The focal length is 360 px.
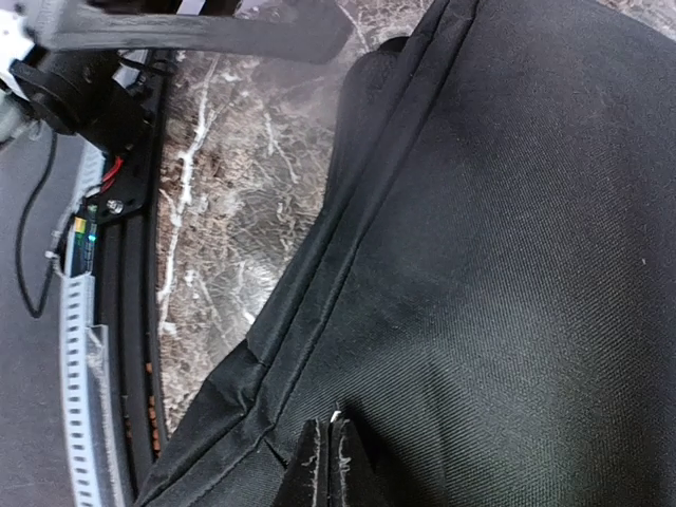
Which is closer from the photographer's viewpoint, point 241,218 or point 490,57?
point 490,57

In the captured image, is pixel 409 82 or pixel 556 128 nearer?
pixel 556 128

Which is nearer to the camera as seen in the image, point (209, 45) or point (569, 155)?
point (209, 45)

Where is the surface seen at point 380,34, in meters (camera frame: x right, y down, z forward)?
(0.050, -0.209, 0.298)

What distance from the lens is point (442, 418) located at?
0.372 feet

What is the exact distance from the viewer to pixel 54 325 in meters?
0.283

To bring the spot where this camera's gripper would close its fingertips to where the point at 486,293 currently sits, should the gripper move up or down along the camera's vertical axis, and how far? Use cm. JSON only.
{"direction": "up", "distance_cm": 3.7}

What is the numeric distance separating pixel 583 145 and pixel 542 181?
0.086 feet

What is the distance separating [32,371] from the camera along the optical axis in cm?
27.5

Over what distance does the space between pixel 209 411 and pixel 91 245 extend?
0.814 ft

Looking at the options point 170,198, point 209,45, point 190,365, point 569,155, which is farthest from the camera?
point 170,198

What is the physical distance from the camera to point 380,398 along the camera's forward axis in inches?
5.09

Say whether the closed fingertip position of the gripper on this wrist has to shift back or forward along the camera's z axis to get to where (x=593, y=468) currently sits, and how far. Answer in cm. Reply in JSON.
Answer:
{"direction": "back", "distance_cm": 2.2}

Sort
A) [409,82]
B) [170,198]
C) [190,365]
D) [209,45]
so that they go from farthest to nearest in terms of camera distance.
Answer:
[170,198]
[190,365]
[409,82]
[209,45]

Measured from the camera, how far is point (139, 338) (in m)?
0.254

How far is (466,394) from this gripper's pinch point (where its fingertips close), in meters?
0.050

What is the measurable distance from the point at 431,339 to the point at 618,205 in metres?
0.089

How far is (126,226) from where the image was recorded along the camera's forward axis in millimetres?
297

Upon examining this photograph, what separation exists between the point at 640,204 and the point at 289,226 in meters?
0.210

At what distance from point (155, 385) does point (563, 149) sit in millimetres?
291

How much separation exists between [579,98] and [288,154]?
8.15 inches

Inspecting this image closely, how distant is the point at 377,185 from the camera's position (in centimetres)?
17.1

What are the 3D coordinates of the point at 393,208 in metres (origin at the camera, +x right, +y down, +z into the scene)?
(0.030, -0.021, 0.165)

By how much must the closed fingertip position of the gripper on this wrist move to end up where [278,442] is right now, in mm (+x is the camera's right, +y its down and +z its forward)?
(-20, 23, 37)

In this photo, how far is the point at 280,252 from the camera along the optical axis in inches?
9.74

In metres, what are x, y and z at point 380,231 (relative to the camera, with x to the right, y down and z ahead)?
(0.024, -0.010, 0.162)

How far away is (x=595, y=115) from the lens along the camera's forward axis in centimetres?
12.1
